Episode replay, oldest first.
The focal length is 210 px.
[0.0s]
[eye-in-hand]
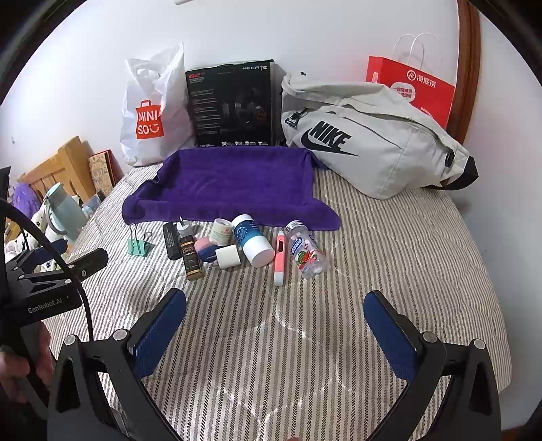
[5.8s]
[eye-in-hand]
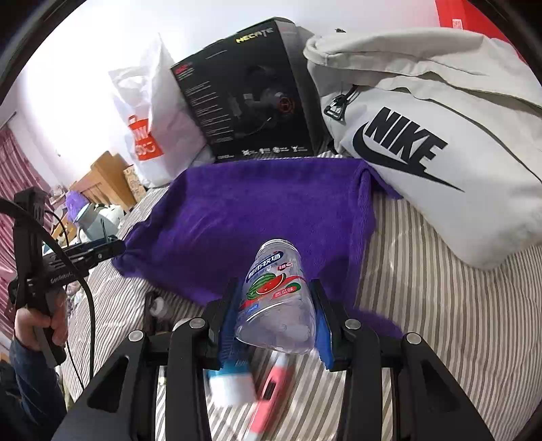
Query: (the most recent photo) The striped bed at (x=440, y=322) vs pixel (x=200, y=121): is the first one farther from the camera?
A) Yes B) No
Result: B) No
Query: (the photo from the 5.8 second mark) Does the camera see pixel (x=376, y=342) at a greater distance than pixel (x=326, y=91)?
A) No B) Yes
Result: A) No
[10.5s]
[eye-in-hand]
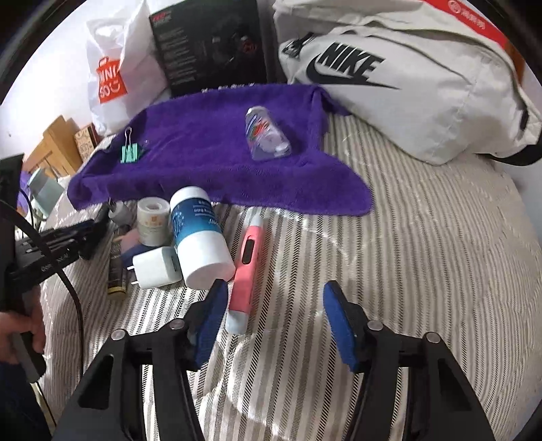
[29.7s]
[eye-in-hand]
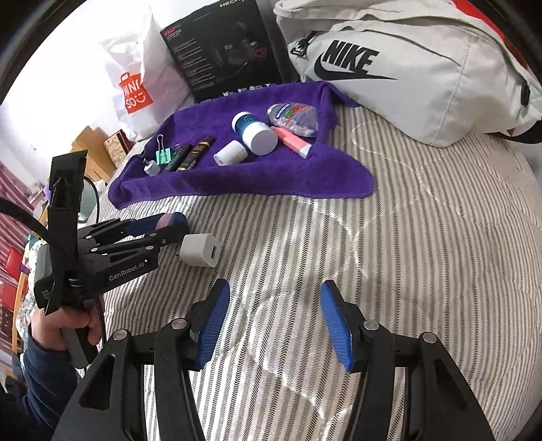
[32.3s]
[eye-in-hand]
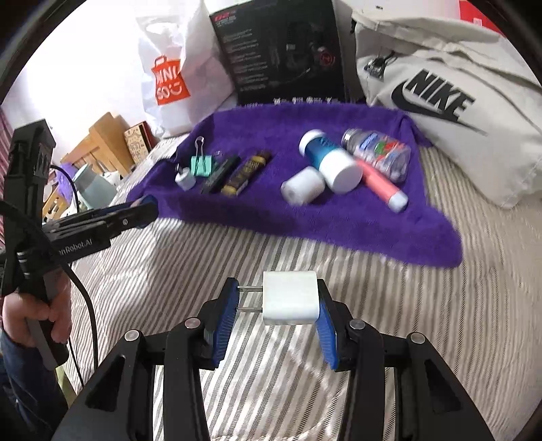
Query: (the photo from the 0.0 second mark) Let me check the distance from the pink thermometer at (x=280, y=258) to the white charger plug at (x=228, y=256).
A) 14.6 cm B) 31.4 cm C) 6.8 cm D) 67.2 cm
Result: C) 6.8 cm
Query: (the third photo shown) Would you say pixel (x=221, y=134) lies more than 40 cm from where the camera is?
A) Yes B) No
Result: B) No
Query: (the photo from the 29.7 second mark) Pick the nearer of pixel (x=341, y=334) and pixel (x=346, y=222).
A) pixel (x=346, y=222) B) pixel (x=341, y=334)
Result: B) pixel (x=341, y=334)
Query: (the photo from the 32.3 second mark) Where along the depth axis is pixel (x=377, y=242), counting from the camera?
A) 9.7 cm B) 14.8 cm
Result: B) 14.8 cm
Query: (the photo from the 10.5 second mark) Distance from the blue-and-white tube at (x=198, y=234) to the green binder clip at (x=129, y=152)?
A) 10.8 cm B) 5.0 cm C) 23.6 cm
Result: C) 23.6 cm
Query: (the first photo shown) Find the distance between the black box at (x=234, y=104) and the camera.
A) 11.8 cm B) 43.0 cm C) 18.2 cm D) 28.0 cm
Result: B) 43.0 cm
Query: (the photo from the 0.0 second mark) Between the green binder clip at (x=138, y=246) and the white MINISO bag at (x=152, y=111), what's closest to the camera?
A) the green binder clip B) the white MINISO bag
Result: A) the green binder clip
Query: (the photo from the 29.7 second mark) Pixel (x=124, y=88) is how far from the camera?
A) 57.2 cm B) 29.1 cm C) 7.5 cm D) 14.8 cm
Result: B) 29.1 cm
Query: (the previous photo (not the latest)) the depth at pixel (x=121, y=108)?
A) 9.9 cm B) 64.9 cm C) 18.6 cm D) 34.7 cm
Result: D) 34.7 cm
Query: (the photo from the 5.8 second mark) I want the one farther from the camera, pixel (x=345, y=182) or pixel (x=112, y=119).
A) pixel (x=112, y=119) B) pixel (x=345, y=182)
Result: A) pixel (x=112, y=119)
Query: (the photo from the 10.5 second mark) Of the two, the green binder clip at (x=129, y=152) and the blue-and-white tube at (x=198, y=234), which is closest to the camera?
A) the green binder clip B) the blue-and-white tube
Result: B) the blue-and-white tube
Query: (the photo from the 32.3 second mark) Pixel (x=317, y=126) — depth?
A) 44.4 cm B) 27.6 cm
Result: B) 27.6 cm
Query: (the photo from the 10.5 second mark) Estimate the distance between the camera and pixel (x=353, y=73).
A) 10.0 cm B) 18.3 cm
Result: B) 18.3 cm
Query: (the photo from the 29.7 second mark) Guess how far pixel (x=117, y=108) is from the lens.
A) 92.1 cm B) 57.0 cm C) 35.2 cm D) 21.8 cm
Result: C) 35.2 cm
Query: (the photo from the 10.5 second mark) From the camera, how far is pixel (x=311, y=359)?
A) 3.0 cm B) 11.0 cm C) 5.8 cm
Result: B) 11.0 cm
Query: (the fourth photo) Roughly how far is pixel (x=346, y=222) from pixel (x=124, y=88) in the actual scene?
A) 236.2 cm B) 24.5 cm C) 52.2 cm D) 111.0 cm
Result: C) 52.2 cm
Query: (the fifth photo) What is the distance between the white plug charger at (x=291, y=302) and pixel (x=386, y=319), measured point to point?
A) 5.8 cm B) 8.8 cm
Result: B) 8.8 cm
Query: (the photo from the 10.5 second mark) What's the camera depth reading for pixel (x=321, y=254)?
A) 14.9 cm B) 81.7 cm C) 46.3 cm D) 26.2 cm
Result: A) 14.9 cm
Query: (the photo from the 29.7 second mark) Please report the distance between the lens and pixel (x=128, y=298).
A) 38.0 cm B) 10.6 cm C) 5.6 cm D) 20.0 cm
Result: D) 20.0 cm
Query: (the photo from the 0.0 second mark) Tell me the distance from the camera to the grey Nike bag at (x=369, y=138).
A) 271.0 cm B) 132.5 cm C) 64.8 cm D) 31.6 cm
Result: D) 31.6 cm
